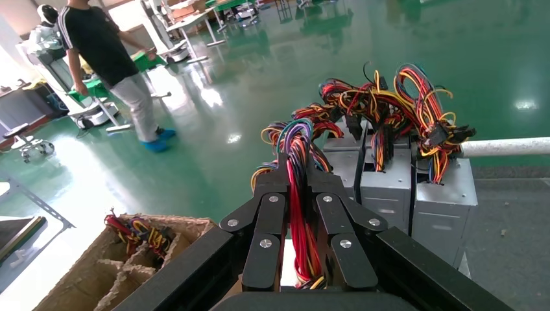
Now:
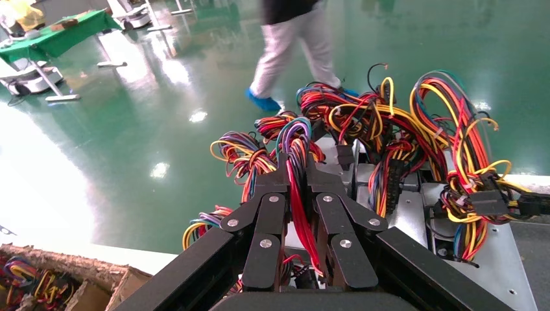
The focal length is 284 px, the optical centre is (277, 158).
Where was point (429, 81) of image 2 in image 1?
[404, 70]
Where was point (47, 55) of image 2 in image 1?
[108, 92]
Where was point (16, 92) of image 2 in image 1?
[82, 126]
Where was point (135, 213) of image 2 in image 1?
hidden
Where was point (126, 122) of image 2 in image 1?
[173, 144]
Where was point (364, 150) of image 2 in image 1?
[370, 126]
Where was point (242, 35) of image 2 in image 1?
[271, 59]
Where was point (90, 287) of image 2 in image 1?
[182, 237]
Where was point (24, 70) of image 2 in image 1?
[89, 107]
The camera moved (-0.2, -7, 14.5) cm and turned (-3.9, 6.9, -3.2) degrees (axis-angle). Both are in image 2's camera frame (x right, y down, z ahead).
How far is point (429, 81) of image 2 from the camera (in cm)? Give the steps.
Same point in image 1: (404, 70)
Lens distortion: small
With the camera's turn undone = (404, 70) rotated by (3.9, -6.9, 3.2) degrees = (372, 59)
Disparity in x = 372 - 429 = -57 px
Pixels from centre = 372 - 277 = 95 px
Depth = (focal length * move right - pixels from centre * move ahead) / disparity = (284 * (-0.2) - 95 * 14.5) / (-57) = (-56.8 - 1377.5) / (-57) = -1434.3 / (-57) = 25.2 cm
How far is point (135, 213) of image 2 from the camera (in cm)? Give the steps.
Same point in image 1: hidden, so can't triangulate
Estimated depth ~ 175.7 cm
